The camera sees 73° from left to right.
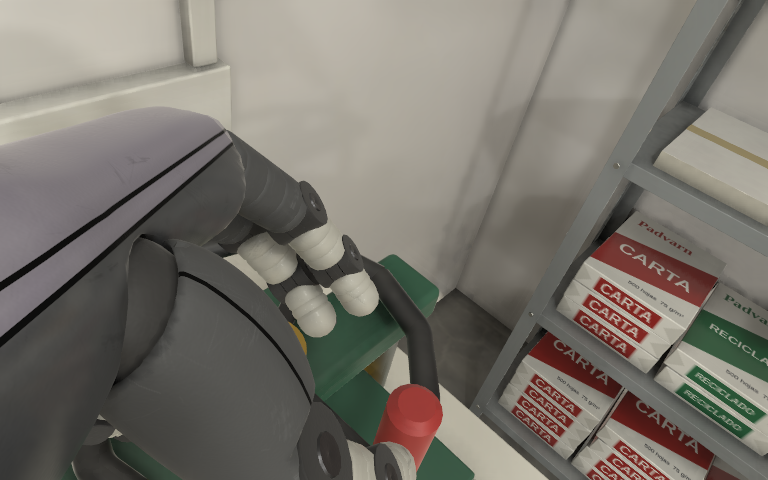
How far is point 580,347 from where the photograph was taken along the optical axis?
109.2 cm

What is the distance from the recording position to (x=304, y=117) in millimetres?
743

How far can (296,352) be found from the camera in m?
0.088

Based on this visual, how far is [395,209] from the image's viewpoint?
1129 mm

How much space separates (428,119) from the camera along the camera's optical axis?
101.1 cm

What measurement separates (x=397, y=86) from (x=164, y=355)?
0.846 meters

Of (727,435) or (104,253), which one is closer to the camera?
(104,253)

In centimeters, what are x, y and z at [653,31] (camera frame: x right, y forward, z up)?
(56.7, 109.2, 43.9)

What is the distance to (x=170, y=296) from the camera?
7.4cm

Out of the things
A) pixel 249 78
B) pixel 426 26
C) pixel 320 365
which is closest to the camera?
pixel 320 365

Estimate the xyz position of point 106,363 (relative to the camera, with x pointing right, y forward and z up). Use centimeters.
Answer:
(-3.3, 6.2, -1.5)

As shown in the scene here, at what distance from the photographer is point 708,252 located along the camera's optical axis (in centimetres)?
120.3

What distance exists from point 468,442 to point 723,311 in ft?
2.814

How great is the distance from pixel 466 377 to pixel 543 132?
0.750 m

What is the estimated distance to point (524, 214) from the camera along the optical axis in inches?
59.43

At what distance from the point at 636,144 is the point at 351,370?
0.711 metres

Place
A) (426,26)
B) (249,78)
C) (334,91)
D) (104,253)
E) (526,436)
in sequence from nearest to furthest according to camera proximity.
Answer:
(104,253), (249,78), (334,91), (426,26), (526,436)

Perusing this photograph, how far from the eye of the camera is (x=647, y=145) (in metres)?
0.915

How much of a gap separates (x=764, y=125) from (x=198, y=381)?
1.258m

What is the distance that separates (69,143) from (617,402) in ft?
4.686

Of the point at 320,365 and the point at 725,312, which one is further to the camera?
the point at 725,312

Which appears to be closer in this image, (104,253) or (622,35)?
(104,253)

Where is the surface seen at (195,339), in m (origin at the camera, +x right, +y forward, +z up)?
(-0.026, 0.073, -0.014)
